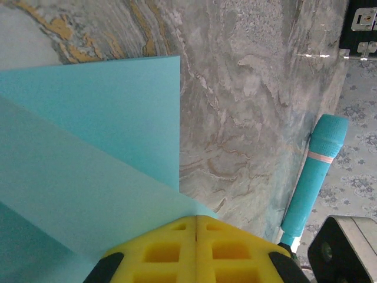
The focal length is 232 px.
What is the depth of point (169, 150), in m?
0.105
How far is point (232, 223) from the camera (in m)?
0.207
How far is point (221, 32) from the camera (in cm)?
11.6
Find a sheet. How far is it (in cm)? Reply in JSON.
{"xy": [88, 147], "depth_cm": 6.0}
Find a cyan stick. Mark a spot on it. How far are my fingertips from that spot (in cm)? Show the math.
Where the fingertips would meet: at (194, 229), depth ≈ 9.3 cm
Cyan stick: at (312, 171), depth ≈ 35.5 cm
Ahead = object depth - fingertip depth = 35.5 - 9.3 = 26.2 cm
Right of the fingertips ≈ 18.6 cm
Down from the fingertips ≈ 1.0 cm
Straight-line distance = √(ahead² + right² + down²) = √(26.2² + 18.6² + 1.0²) = 32.1 cm
